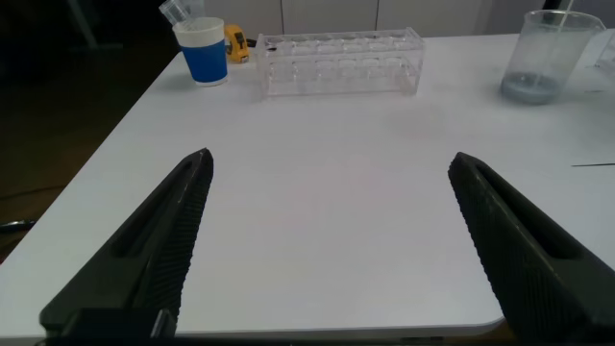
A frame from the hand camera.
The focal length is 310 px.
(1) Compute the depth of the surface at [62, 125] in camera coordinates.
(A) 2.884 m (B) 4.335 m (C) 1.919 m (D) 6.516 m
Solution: (C) 1.919 m
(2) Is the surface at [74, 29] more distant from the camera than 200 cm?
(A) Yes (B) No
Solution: (A) Yes
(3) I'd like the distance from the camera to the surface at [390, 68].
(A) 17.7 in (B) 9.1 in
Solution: (A) 17.7 in
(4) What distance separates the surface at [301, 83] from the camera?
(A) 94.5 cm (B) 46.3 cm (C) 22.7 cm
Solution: (B) 46.3 cm
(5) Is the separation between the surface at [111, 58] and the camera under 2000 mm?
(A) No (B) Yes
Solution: (A) No
